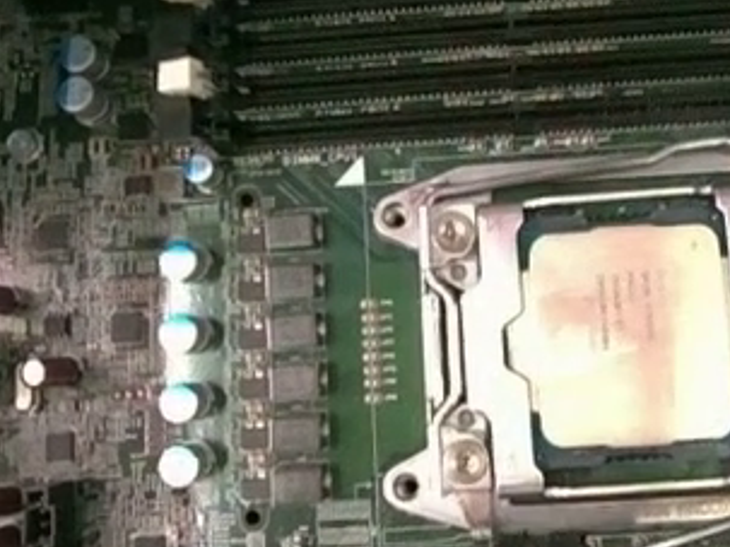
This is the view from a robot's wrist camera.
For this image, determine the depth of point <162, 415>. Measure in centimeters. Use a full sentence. The distance between the lens and point <162, 415> is 20.8 centimeters.
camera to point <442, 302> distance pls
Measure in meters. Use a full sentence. Point <442, 302> appears at a camera distance of 0.198 meters.
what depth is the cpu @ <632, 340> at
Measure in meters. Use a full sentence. The range from the camera to the cpu @ <632, 340> is 0.187 meters.
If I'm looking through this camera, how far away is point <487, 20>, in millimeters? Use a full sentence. The range from the camera to point <487, 20> is 201 millimeters.
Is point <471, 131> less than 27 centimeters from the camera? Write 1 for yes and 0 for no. 1
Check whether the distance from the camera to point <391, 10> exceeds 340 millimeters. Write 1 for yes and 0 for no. 0
